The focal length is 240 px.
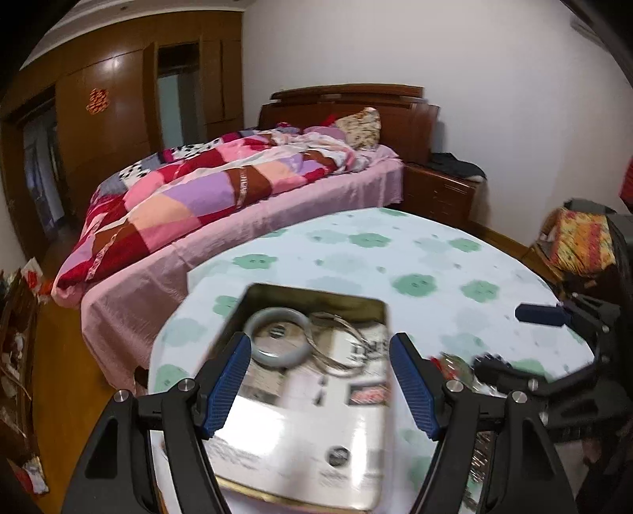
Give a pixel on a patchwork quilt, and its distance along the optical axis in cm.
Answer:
[206, 190], 77.5 cm

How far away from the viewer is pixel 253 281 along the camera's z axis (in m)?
0.314

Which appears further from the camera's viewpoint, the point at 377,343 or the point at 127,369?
the point at 127,369

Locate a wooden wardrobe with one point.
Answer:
[111,111]

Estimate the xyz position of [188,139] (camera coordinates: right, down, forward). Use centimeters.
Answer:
(-193.3, -197.8, 283.6)

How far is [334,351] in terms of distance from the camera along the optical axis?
0.777 feet

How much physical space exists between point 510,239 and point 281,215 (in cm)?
170.9

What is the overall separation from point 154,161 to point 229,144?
827 millimetres

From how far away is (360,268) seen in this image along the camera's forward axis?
0.343 meters

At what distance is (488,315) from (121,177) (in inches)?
78.69

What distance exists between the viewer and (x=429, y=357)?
0.228m

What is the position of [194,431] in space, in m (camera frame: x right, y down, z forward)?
(-0.037, 0.047, 0.054)

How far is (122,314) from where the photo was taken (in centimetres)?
56.2

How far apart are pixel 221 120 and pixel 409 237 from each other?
3.339 m

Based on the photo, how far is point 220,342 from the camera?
0.196 metres

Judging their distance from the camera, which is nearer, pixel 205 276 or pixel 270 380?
pixel 270 380

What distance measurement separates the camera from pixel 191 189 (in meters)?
0.751

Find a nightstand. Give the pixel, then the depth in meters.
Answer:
(439,190), 1.379 meters

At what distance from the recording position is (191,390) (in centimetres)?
6.9

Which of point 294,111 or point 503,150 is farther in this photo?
point 294,111

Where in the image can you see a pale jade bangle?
[277,336]

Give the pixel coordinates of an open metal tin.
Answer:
[317, 295]
